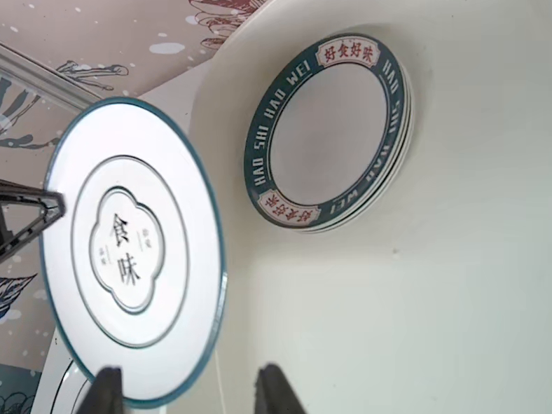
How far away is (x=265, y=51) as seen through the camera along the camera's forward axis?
49.5cm

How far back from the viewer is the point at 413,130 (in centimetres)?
41.1

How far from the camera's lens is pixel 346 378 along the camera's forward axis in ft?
1.28

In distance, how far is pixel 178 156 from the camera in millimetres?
264

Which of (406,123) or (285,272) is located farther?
(285,272)

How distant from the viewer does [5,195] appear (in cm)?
33.2

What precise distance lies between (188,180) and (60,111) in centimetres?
71.6

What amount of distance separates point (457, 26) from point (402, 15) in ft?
0.17

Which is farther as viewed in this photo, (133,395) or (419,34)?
(419,34)

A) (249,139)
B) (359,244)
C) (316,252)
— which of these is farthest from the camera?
(249,139)

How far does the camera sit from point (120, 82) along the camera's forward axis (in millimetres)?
819

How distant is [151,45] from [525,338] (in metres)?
0.60

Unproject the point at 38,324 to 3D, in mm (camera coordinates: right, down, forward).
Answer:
(-419, 193, 814)

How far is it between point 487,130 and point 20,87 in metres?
0.78

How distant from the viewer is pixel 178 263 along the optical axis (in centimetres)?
27.9

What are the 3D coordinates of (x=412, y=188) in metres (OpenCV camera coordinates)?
(0.102, -0.018, 0.397)

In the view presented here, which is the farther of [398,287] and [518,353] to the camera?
[398,287]

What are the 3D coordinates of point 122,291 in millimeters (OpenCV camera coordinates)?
(-102, 51, 313)

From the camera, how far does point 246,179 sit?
0.49 meters

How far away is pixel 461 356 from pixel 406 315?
43 mm

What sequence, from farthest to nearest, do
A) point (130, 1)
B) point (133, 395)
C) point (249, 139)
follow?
point (130, 1), point (249, 139), point (133, 395)

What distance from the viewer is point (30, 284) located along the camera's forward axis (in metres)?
0.80

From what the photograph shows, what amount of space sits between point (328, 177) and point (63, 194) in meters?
0.22
